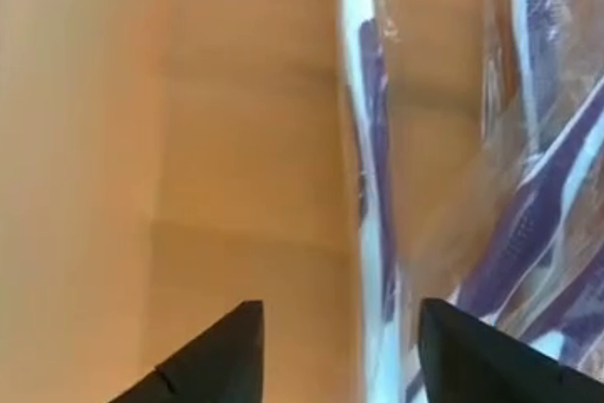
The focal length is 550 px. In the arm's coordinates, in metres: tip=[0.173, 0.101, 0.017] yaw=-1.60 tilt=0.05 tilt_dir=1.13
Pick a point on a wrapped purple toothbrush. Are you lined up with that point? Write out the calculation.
Wrapped purple toothbrush: at (367, 173)
Where the gripper would land: (351, 276)
Gap right in the image ≈ 0.003 m
Gap up in the image ≈ 0.026 m
Image right, in the arm's axes = (cos(yaw), sin(yaw)) = (cos(-1.60), sin(-1.60)) = (-0.029, -1.000)
Image up, in the arm's axes = (-sin(yaw), cos(yaw)) = (1.000, -0.029)
Move = gap right × image right + gap up × image up = 0.003 × (-0.029, -1.000) + 0.026 × (1.000, -0.029) = (0.026, -0.004) m
New position = tip + move = (0.173, 0.101) + (0.026, -0.004) = (0.199, 0.097) m
Distance to move = √(0.026² + (-0.004)²) = 0.026 m
Lined up (within 0.02 m)? 0.026 ≥ 0.02, so no
